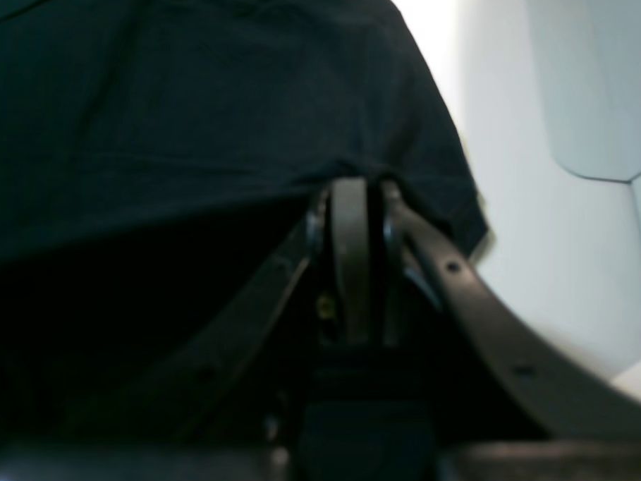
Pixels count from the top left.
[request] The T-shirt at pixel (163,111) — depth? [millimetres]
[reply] 270 millimetres
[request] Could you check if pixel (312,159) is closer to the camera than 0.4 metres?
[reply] yep
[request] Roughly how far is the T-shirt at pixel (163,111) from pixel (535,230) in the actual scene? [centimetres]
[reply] 26.1 centimetres
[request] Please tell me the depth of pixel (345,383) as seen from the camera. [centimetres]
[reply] 20.7 centimetres
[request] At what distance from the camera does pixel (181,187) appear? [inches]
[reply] 9.8 inches
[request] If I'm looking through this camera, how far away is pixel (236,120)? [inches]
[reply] 10.6 inches
